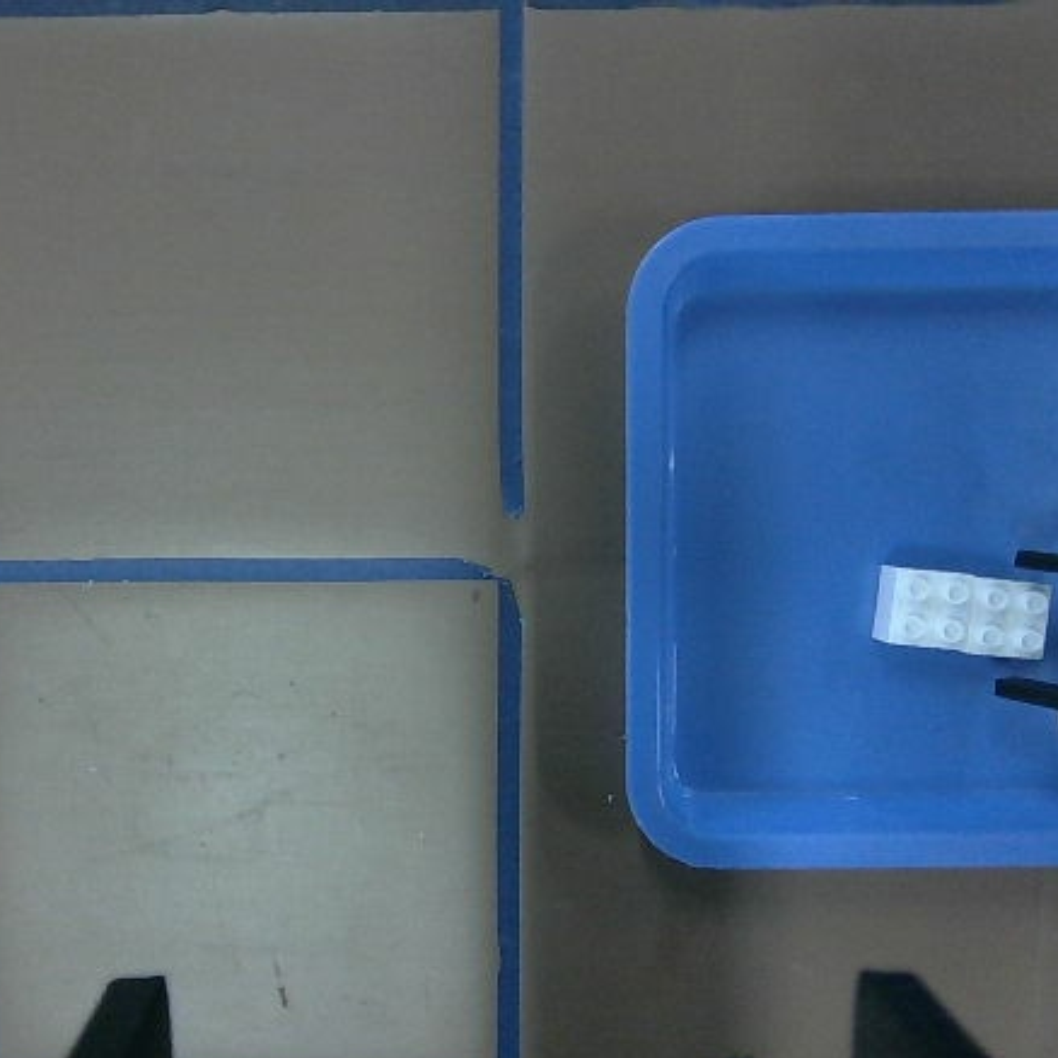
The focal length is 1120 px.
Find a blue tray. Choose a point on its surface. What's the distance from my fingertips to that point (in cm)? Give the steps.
Where the fingertips would meet: at (518, 986), depth ≈ 16.0 cm
Blue tray: at (868, 392), depth ≈ 48.0 cm
Forward = object depth - fingertip depth = 48.0 - 16.0 = 32.0 cm
Right of the fingertips ≈ 17.5 cm
Down from the fingertips ≈ -14.0 cm
Total distance = √(forward² + right² + down²) = √(32.0² + 17.5² + (-14.0)²) = 39.1 cm
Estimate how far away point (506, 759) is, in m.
0.499
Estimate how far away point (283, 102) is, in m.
0.478
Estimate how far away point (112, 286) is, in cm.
48.7
